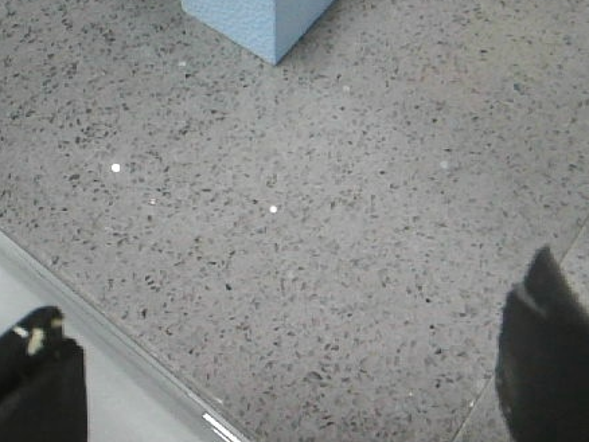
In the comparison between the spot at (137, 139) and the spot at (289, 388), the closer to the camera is the spot at (289, 388).
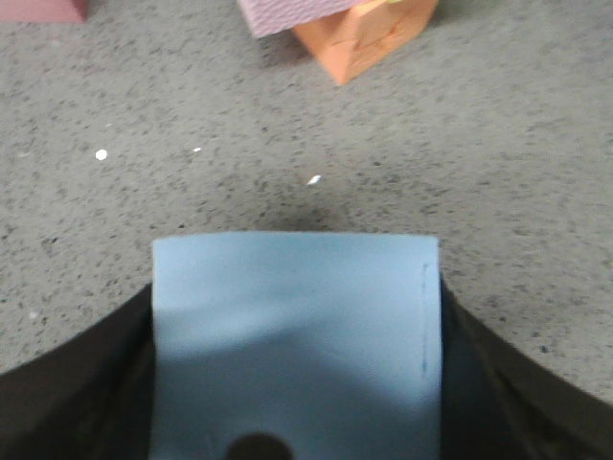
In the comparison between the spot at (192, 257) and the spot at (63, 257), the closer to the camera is the spot at (192, 257).
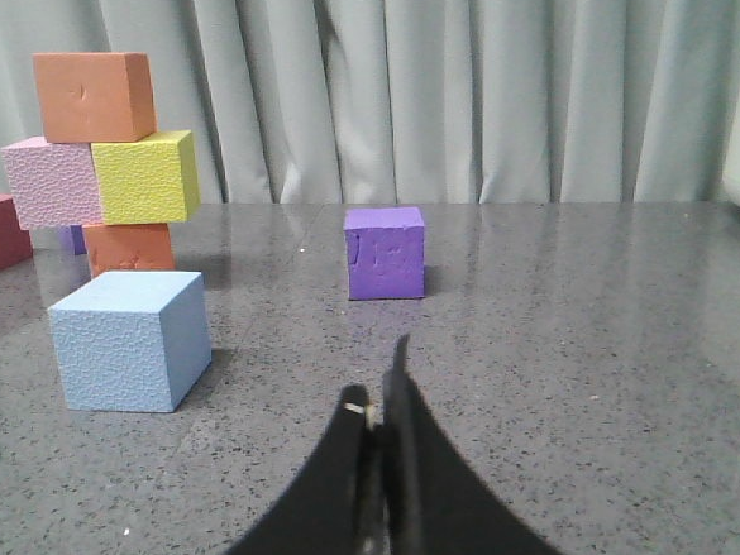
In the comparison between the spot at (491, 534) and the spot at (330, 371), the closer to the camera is the spot at (491, 534).
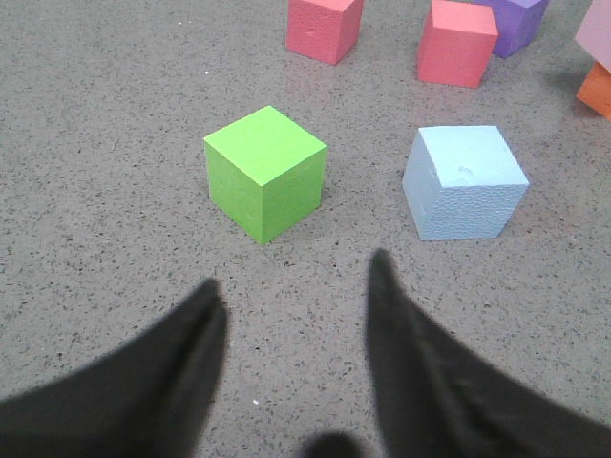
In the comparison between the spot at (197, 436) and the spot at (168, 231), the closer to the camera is the spot at (197, 436).
